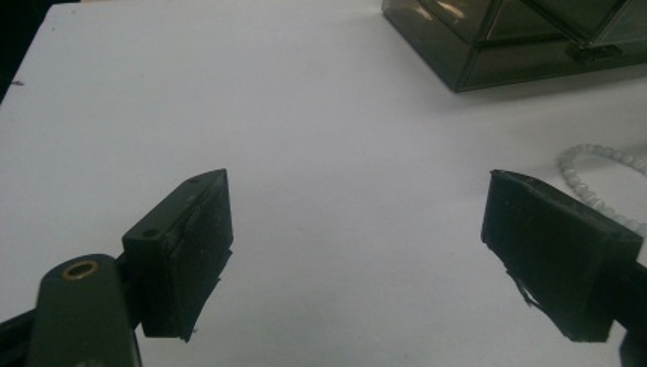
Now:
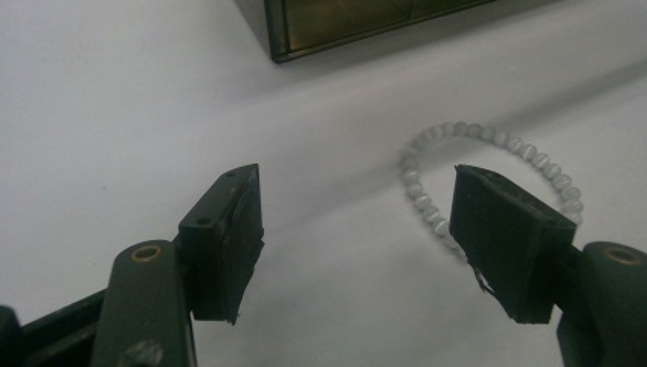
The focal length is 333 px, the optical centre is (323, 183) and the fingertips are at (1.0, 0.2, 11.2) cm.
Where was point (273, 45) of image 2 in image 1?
[462, 78]
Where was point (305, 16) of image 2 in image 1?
[488, 61]
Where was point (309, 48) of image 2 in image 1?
[481, 84]
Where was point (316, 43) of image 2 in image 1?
[487, 81]
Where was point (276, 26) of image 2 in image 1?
[470, 66]
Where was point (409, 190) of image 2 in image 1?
[571, 184]
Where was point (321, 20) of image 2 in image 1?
[497, 65]
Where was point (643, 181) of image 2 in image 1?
out of view
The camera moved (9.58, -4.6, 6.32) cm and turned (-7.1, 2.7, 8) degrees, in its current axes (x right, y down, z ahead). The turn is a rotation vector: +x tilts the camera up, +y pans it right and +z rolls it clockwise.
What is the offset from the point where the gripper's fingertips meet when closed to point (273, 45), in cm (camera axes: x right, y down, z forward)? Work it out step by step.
Same point in image 1: (462, 78)
Lens distortion: small
With the camera's turn undone = (462, 78) rotated by (7.1, -2.7, -8) degrees = (431, 15)
Shift in x = 431 − 273 = 158 px
Pixels from centre = 431 − 323 = 108 px
Depth = (focal length × move right − pixels from centre × move ahead) / shift = (333 × 9.58 − 108 × 6.32) / 158 = (3190.14 − 682.56) / 158 = 2507.58 / 158 = 15.9 cm
Right of the camera = (x − centre x) × depth / focal length = (273 − 323) × 15.9 / 333 = -2.4 cm
Down from the camera = (y − centre y) × depth / focal length = (45 − 183) × 15.9 / 333 = -6.6 cm
Offset = (right, down, depth) − fingertips = (-2.4, -6.6, 15.9) − (1.0, 0.2, 11.2) = (-3.4, -6.8, 4.7) cm
Is that point where the fingertips would close? no
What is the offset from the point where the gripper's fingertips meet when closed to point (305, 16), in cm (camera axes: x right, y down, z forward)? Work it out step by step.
Same point in image 1: (488, 61)
Lens distortion: small
With the camera's turn undone = (488, 61) rotated by (7.1, -2.7, -8) degrees = (456, -7)
Shift in x = 456 − 305 = 151 px
Pixels from centre = 456 − 323 = 133 px
Depth = (focal length × move right − pixels from centre × move ahead) / shift = (333 × 9.58 − 133 × 6.32) / 151 = (3190.14 − 840.56) / 151 = 2349.58 / 151 = 15.6 cm
Right of the camera = (x − centre x) × depth / focal length = (305 − 323) × 15.6 / 333 = -0.8 cm
Down from the camera = (y − centre y) × depth / focal length = (16 − 183) × 15.6 / 333 = -7.8 cm
Offset = (right, down, depth) − fingertips = (-0.8, -7.8, 15.6) − (1.0, 0.2, 11.2) = (-1.8, -8.0, 4.4) cm
Is that point where the fingertips would close? no
